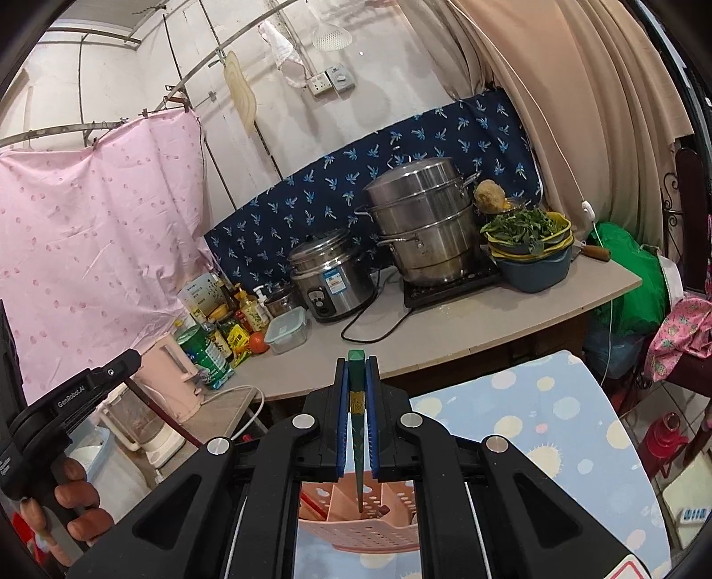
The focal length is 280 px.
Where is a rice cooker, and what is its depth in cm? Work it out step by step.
Location: (329, 274)
Edges: (311, 240), (353, 311)
Span in the image = sqrt((353 - 311)^2 + (311 - 240)^2) = 82 px
Physical span: about 26.5 cm
Depth = focal length * physical span / span in the image = 280 * 26.5 / 82 = 90.5 cm
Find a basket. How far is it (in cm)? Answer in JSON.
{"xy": [352, 531], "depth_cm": 21.8}
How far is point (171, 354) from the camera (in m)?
0.67
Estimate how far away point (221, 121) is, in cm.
99.9
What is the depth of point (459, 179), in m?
0.63
